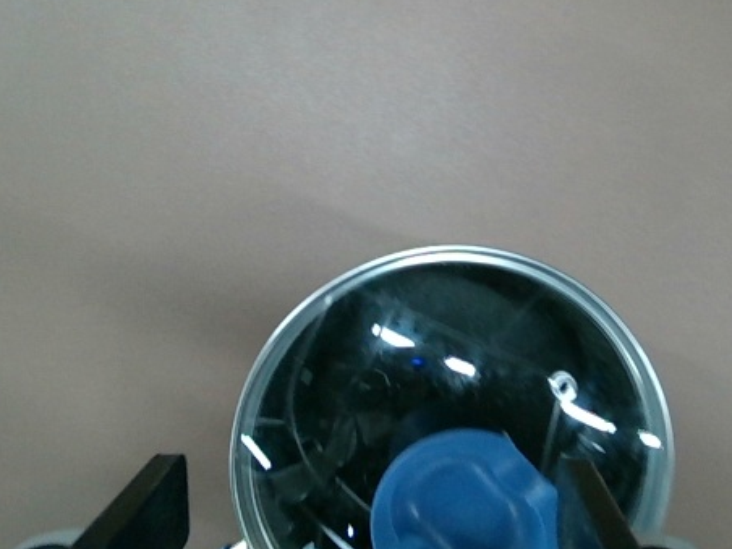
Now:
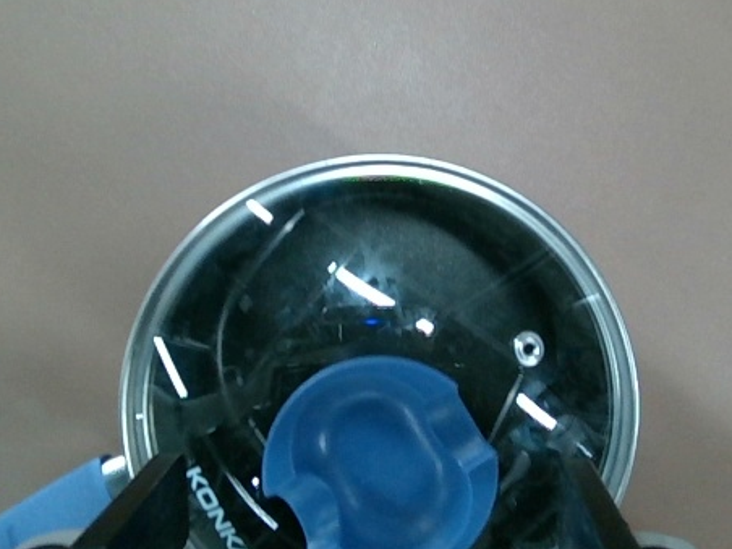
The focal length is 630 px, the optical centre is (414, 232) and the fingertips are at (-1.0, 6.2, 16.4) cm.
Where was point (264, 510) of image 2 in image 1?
out of view
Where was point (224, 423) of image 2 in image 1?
[315, 489]
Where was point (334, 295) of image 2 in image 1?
[388, 356]
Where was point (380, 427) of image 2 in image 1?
[458, 486]
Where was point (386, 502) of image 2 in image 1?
[475, 546]
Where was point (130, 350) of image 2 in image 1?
[232, 458]
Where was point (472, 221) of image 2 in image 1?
[490, 279]
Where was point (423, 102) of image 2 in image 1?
[421, 171]
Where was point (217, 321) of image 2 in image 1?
[286, 397]
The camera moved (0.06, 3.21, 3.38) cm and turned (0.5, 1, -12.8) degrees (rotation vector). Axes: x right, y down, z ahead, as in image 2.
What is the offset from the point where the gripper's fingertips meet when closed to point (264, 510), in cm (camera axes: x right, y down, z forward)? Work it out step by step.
Match in image 1: out of view, so can't triangulate
Depth by eye ≈ 21.9 cm
Right of the camera ≈ -5.3 cm
Down from the camera ≈ 9.8 cm
Offset = (right, down, depth) − fingertips = (-5.3, 9.8, 21.9) − (-1.0, 6.2, 16.4) = (-4.3, 3.6, 5.5) cm
Is that point where the fingertips would close? no
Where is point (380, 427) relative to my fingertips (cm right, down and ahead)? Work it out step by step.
Match in image 1: (458, 486)
Lens distortion: small
With the camera's turn undone = (458, 486) rotated by (-0.5, -1, 12.8) degrees = (389, 495)
Shift in y = 495 − 427 = 68 px
Pixels from centre = 495 − 232 = 263 px
Depth = (focal length × move down − pixels from centre × move ahead) ÷ shift = (630 × 3.21 − 263 × 3.38) ÷ 68 = (2022.3 − 888.94) ÷ 68 = 1133.36 ÷ 68 = 16.7 cm
Right of the camera = (x − centre x) × depth ÷ focal length = (380 − 414) × 16.7 ÷ 630 = -0.9 cm
Down from the camera = (y − centre y) × depth ÷ focal length = (427 − 232) × 16.7 ÷ 630 = 5.2 cm
Offset = (right, down, depth) − fingertips = (-0.9, 5.2, 16.7) − (-1.0, 6.2, 16.4) = (0.1, -1.0, 0.3) cm
Is that point where the fingertips would close? maybe
